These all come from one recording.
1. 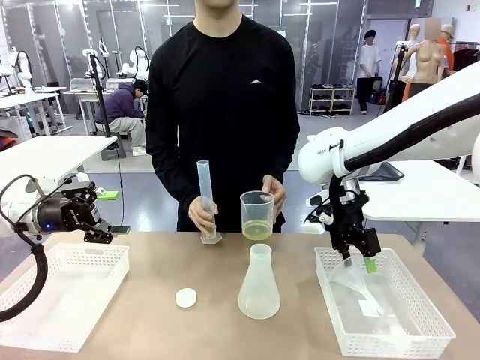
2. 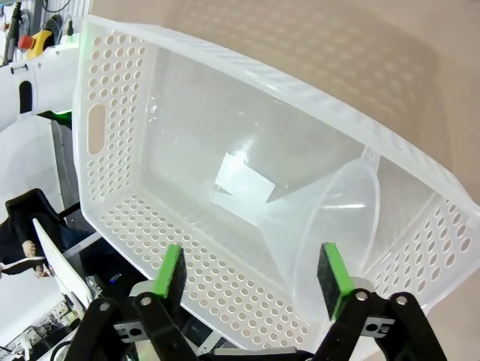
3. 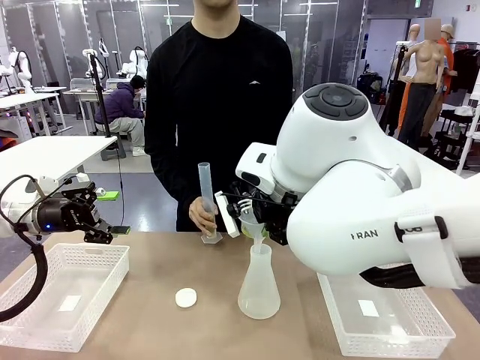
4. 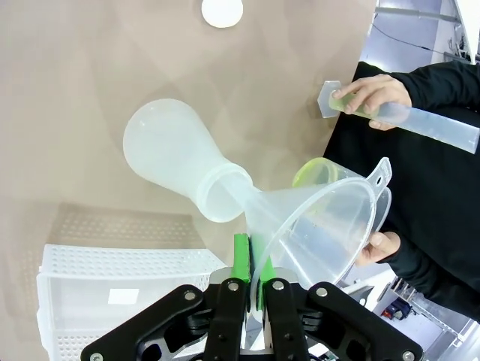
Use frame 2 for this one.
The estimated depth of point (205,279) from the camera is 25.2 cm.
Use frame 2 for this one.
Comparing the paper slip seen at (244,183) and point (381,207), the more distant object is the paper slip seen at (244,183).
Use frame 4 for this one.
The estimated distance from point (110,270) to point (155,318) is 25.5 cm.
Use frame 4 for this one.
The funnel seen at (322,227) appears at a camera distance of 16.8 cm.
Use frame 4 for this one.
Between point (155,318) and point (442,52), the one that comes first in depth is point (155,318).
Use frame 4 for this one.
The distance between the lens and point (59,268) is 25.4 cm.
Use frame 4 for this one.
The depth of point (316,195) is 12.1 cm.
